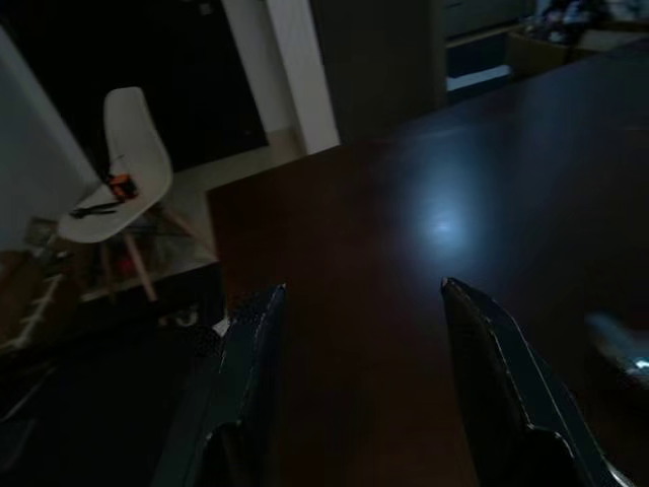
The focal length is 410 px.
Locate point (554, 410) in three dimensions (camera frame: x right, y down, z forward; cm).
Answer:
(3.7, 2.8, 6.8)

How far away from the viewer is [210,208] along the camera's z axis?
608 millimetres

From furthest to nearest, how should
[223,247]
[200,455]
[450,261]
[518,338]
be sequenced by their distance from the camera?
[223,247]
[450,261]
[518,338]
[200,455]

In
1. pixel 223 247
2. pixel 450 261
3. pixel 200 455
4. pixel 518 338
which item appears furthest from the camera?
pixel 223 247

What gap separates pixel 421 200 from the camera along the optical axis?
48.7cm

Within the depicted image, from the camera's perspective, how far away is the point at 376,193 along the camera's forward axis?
0.523 metres

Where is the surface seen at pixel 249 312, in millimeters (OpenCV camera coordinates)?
(-17, 16, 91)

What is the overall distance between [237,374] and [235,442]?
0.038 ft

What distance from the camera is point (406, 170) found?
1.797 ft

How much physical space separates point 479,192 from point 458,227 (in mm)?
67

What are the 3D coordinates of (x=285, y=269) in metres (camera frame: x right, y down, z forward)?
(-0.047, 0.030, 0.450)

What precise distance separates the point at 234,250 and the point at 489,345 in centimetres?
44.9

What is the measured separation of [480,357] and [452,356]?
0.018m

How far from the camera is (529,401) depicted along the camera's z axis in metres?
0.069

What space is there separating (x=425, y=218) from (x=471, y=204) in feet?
0.173

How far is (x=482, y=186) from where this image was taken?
47.8 cm

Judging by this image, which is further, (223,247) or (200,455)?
(223,247)

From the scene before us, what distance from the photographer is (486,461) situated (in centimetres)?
8.0

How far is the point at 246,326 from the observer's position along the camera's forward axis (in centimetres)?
8.6

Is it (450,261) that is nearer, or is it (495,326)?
(495,326)

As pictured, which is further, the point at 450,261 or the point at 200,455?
the point at 450,261

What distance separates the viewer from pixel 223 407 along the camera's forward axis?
6.8 centimetres
